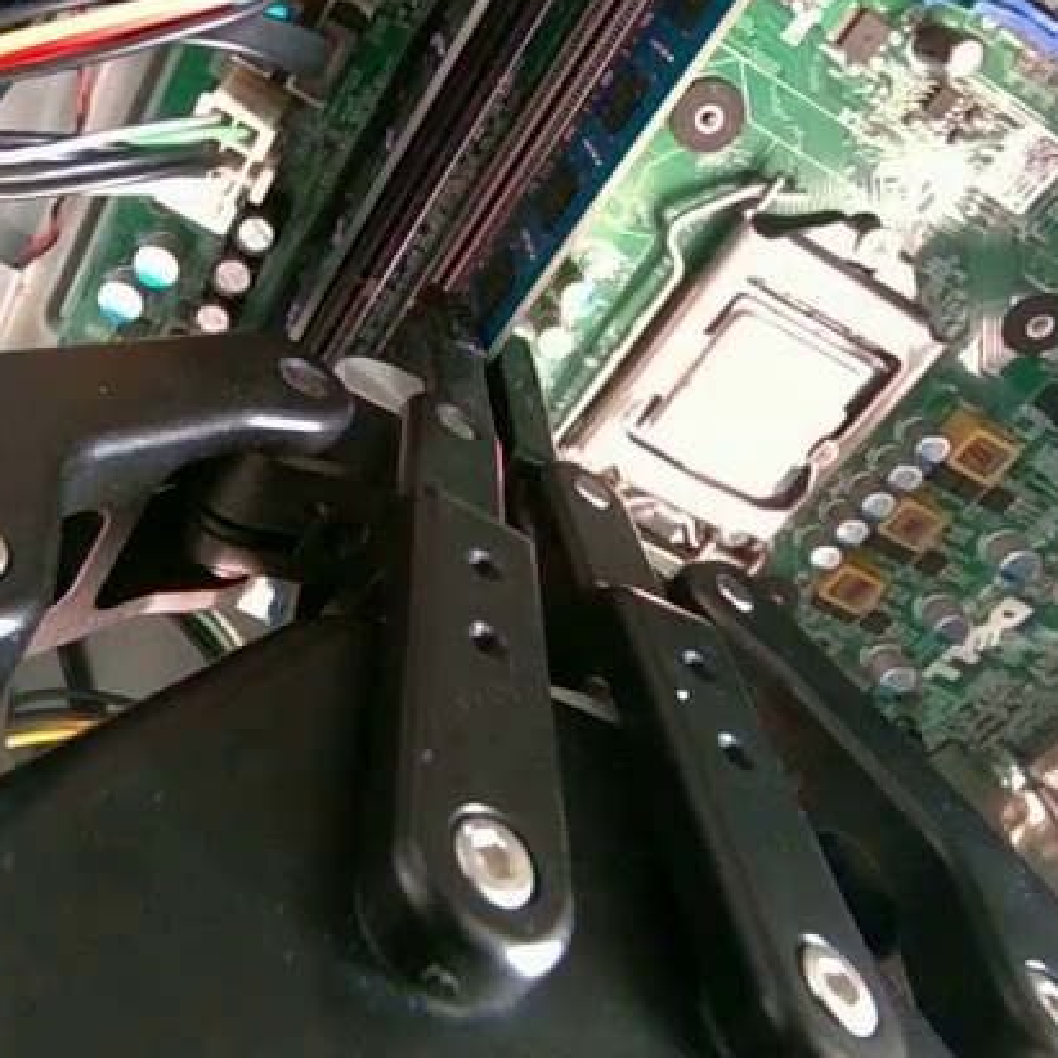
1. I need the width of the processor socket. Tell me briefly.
Roughly 2.2 inches.
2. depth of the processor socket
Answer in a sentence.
The depth is 7.2 inches.
